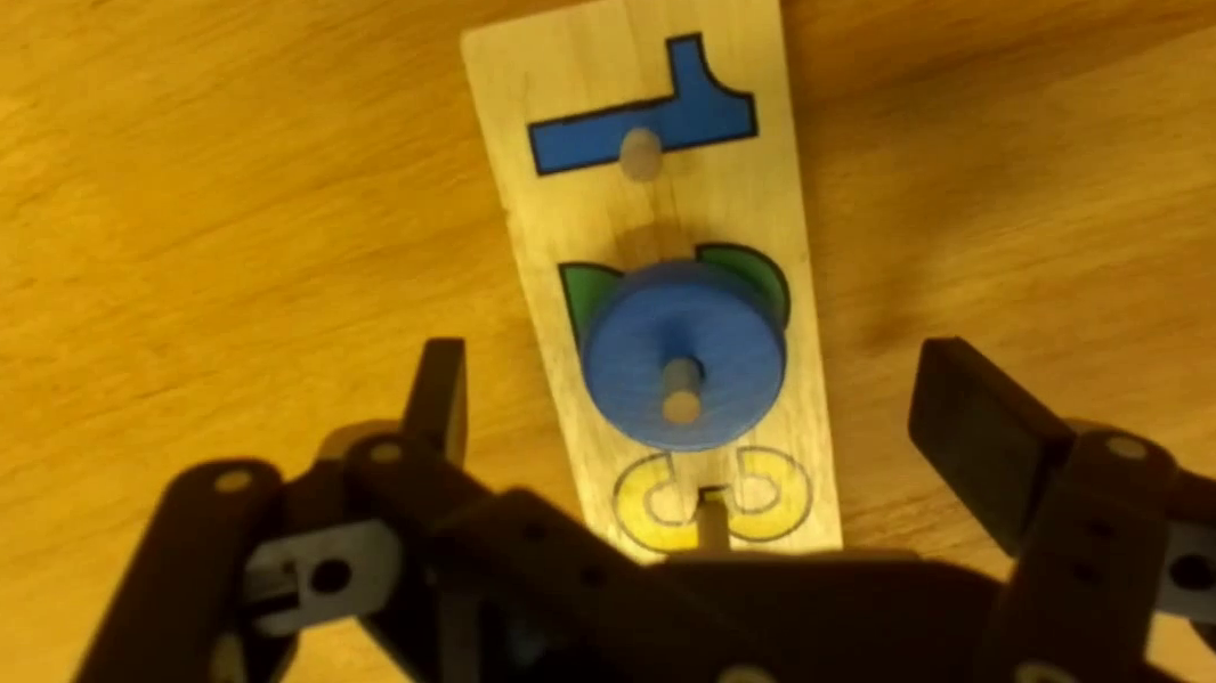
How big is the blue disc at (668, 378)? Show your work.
Actual size ≈ 3.9 cm
Endpoints: (625, 433), (745, 281)
Size in pixels = √((745 - 625)² + (433 - 281)²) = 194 px
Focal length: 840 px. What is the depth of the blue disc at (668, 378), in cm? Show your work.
Depth = focal length · actual size / size in pixels = 840 · 3.9 / 194 = 16.9 cm
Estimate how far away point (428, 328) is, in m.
0.184
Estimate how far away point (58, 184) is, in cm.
18.0
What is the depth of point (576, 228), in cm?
16.5
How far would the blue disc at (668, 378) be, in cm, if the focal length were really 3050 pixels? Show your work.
Depth = focal length · actual size / size in pixels = 3050 · 3.9 / 194 = 61.3 cm
